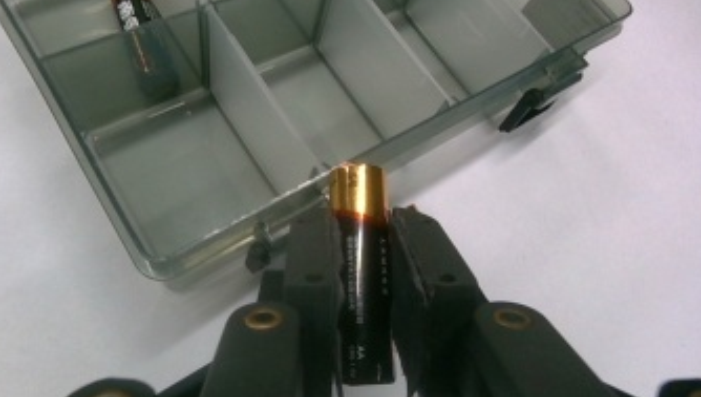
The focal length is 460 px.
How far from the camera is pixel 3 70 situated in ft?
0.494

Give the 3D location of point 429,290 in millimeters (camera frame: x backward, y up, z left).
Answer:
(-75, -15, -13)

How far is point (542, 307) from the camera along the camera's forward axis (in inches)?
6.77

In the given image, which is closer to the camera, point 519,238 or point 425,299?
point 425,299

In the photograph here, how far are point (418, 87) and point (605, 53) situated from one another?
13.9 cm

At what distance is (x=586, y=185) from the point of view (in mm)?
200

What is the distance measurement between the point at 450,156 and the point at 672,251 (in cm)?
10.3

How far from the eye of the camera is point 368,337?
9.1 centimetres

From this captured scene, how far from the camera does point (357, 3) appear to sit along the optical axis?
15.4 centimetres

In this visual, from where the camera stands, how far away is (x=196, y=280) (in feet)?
0.450

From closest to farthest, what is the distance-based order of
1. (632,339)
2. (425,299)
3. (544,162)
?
(425,299) < (632,339) < (544,162)

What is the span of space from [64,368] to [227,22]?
115 mm

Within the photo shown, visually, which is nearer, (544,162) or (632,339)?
(632,339)

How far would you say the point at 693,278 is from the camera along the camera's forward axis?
197 millimetres

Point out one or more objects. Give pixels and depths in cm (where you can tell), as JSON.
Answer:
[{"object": "battery", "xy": [362, 272], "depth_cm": 9.4}, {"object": "clear grey box", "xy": [187, 164]}]

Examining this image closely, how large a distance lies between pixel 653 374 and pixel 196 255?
6.76 inches

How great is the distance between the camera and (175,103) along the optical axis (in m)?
0.161

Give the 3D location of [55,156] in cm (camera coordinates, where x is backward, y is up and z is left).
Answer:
(-14.4, 1.4, 9.8)
